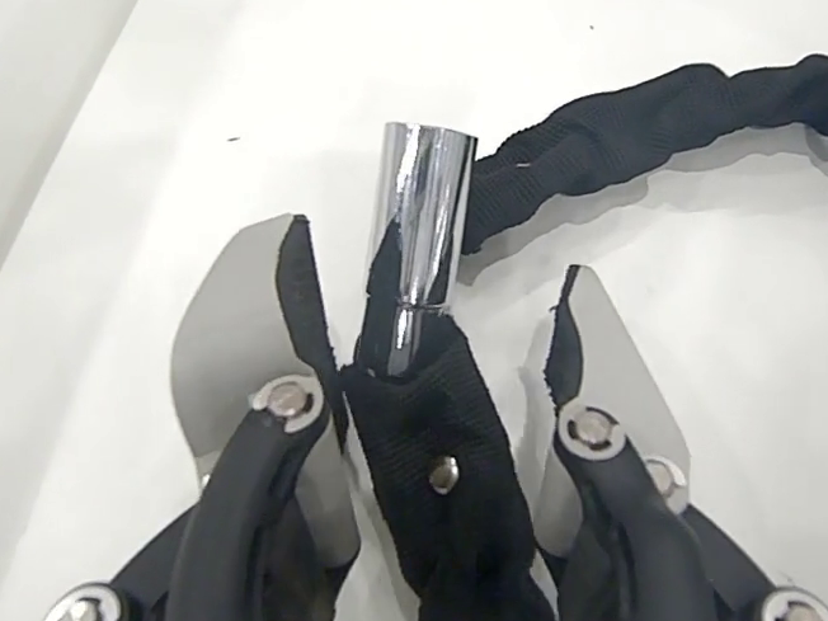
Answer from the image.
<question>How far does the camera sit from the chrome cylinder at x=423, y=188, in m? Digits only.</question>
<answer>0.118</answer>
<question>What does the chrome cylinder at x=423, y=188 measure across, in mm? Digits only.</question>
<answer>18</answer>
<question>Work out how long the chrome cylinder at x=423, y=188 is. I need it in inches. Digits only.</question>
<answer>1.9</answer>
